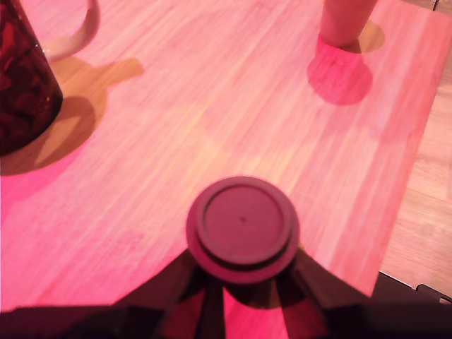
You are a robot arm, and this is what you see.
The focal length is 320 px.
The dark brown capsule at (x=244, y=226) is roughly 0.035 meters across.
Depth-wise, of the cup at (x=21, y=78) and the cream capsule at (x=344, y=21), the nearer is the cup.
